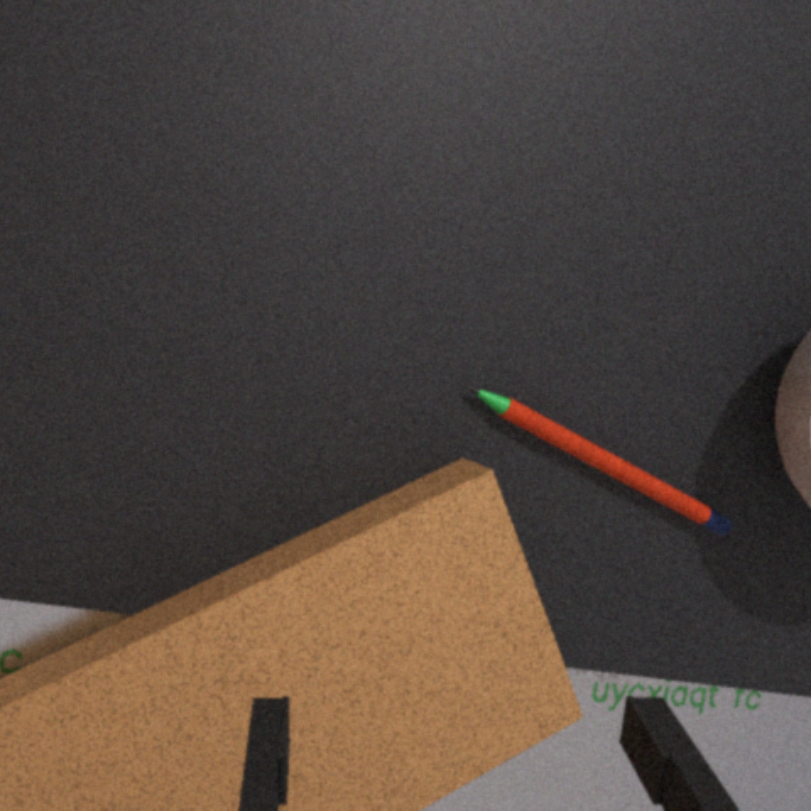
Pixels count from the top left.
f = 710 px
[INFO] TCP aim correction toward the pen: 8.2 centimeters right, then 0.9 centimeters up.
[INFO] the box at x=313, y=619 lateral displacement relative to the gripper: 3.2 centimeters left.
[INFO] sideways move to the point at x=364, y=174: 1.4 centimeters left.
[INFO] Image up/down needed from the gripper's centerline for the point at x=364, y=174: Up.
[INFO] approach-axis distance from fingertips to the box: 7.8 centimeters.
